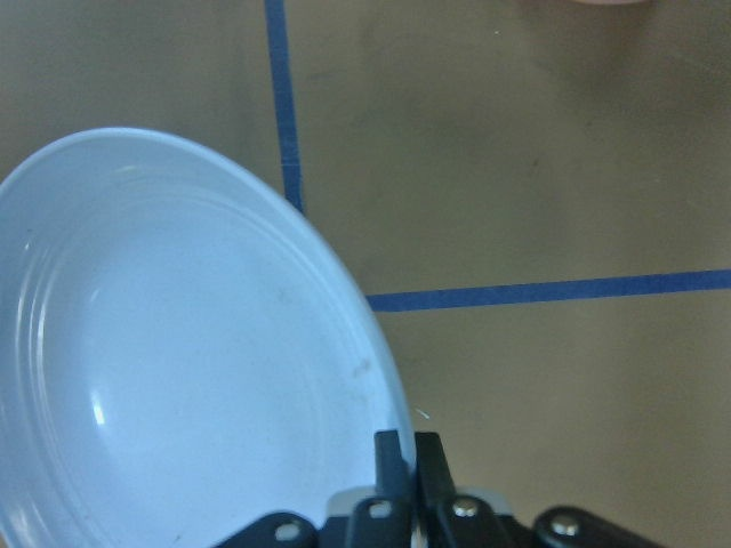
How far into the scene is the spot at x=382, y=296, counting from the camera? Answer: 284 millimeters
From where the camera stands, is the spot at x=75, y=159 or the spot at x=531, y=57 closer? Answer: the spot at x=75, y=159
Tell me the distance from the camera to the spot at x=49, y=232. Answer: 186 millimeters
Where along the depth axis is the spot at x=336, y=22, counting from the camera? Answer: 270 millimeters
